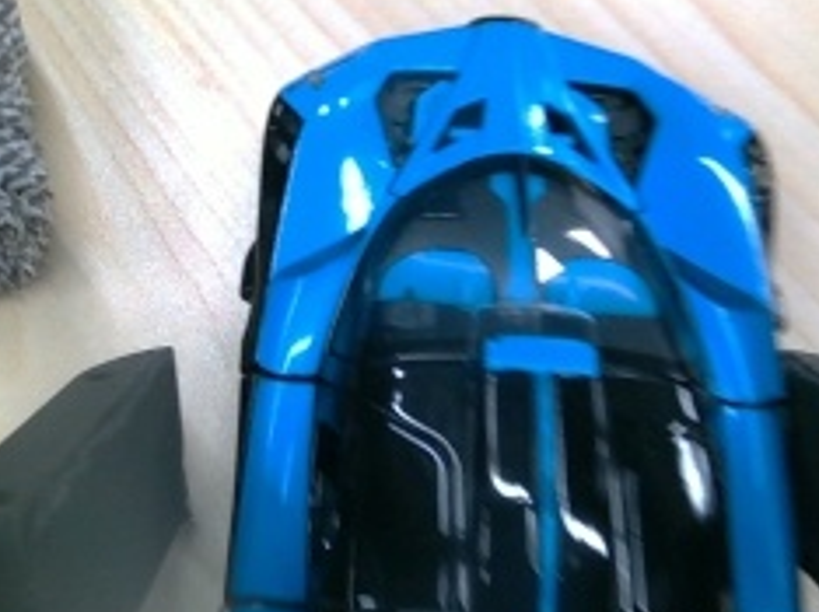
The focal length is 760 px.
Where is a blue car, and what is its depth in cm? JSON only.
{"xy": [512, 582], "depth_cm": 6.9}
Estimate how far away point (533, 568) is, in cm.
6.9
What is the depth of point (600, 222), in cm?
7.9
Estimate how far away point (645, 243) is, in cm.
7.8
